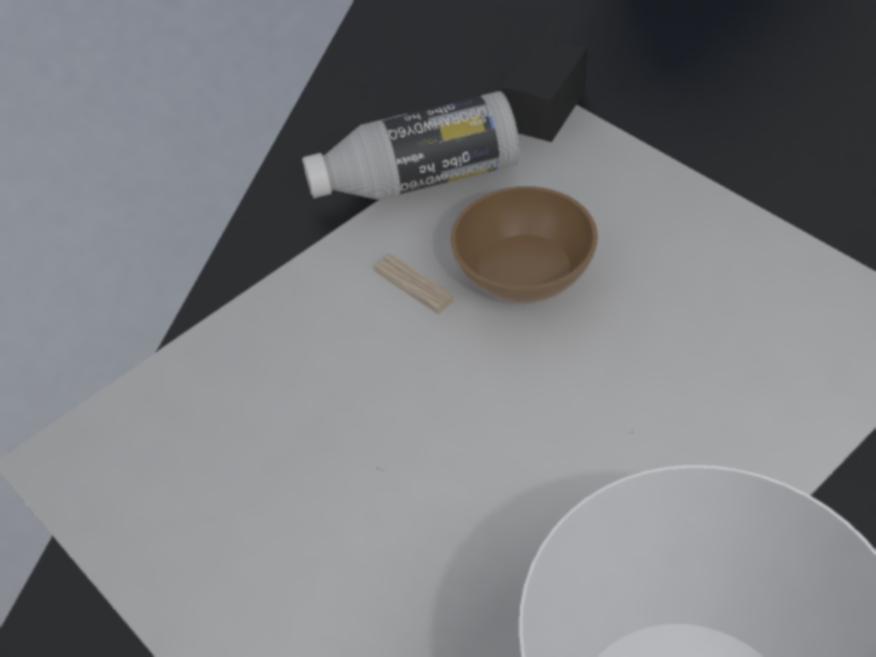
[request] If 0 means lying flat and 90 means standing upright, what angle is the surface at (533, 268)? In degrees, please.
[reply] approx. 0°
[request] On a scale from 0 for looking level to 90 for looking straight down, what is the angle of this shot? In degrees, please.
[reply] approx. 49°
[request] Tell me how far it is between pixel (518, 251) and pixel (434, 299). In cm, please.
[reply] approx. 7.0 centimetres
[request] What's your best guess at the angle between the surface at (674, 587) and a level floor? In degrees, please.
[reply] approx. 74°
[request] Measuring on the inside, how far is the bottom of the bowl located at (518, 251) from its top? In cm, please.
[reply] approx. 3.0 centimetres
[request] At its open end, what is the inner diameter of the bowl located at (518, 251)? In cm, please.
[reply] approx. 9.1 centimetres
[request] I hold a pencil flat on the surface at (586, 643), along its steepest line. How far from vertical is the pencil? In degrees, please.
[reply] approx. 18°
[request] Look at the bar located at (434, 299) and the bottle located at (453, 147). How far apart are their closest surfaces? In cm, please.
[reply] approx. 4.9 centimetres
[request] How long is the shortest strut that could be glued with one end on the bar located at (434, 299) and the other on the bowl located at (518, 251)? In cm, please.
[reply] approx. 1.7 centimetres
